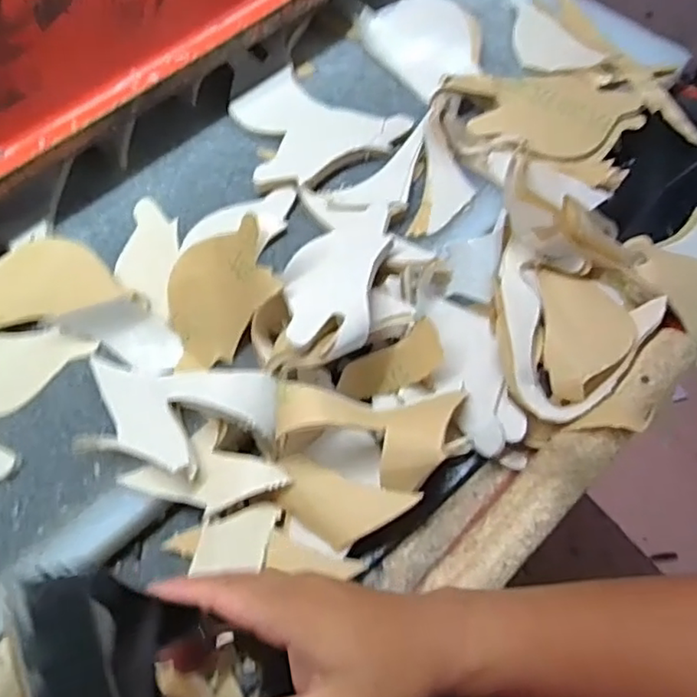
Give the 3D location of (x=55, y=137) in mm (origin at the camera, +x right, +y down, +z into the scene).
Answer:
(-256, -185, 511)

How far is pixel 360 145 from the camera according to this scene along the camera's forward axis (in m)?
0.580

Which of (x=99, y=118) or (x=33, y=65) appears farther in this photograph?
(x=99, y=118)

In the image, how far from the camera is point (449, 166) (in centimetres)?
57.2

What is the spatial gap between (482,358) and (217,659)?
29.2 centimetres

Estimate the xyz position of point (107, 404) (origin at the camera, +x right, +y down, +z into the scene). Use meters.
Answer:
(-0.196, 0.043, 0.501)

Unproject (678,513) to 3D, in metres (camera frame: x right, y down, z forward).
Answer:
(0.795, 0.388, 1.543)

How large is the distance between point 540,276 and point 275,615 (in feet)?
1.175

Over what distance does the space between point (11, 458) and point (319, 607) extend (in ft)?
1.048

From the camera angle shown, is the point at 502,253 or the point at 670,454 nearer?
the point at 502,253

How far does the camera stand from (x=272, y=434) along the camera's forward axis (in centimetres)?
47.6

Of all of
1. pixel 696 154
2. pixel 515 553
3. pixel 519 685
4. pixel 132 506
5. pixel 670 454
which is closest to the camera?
pixel 519 685

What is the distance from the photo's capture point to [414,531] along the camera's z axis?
0.481m

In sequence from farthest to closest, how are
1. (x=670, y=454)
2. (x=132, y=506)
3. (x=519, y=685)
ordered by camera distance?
(x=670, y=454) > (x=132, y=506) > (x=519, y=685)

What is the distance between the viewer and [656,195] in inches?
23.39

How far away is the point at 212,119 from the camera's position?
623mm

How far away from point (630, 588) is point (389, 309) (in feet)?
0.841

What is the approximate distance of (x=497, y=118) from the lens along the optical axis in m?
0.593

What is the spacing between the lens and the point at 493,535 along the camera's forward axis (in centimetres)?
44.4

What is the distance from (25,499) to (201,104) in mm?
410

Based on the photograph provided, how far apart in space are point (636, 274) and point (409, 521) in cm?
28.2

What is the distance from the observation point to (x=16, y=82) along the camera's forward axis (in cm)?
47.5
